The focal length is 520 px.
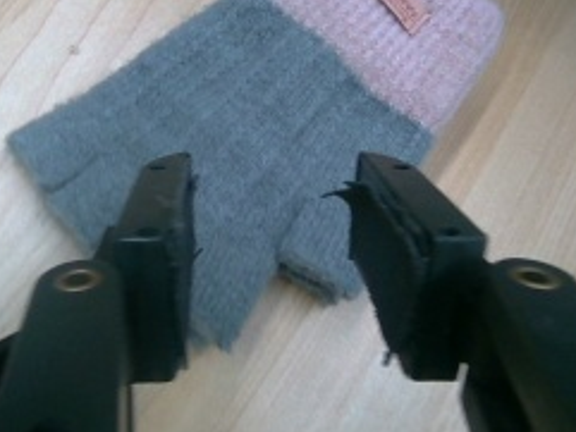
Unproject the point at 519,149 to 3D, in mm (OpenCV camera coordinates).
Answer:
(93, -27, 218)

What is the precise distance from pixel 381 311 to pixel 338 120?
0.318 feet

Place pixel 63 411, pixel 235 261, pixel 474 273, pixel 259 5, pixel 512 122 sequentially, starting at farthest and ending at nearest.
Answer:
pixel 512 122, pixel 259 5, pixel 235 261, pixel 474 273, pixel 63 411

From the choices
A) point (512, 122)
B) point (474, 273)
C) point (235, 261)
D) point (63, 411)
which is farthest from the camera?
point (512, 122)

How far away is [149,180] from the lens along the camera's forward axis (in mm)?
96

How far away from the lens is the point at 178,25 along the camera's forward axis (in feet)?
0.651

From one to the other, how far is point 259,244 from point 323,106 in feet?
0.176

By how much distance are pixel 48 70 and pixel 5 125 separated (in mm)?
26

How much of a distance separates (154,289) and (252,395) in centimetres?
9.7

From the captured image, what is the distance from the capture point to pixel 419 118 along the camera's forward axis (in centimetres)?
18.2

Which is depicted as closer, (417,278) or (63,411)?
(63,411)

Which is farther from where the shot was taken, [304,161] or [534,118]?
[534,118]

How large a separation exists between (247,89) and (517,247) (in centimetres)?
11.7

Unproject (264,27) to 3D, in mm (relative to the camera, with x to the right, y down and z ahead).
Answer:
(-9, -67, 184)

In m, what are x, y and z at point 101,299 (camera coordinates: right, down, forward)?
(-0.025, 0.011, 0.069)

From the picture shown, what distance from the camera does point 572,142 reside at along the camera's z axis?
8.90 inches

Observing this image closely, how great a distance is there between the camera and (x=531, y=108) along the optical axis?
22.7 centimetres

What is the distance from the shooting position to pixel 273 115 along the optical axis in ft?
0.582

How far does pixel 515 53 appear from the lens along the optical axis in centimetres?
23.4

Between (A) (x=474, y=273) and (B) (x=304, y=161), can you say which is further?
(B) (x=304, y=161)

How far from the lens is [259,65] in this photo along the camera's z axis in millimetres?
181

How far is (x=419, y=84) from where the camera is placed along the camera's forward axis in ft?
0.595

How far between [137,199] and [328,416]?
0.110 metres
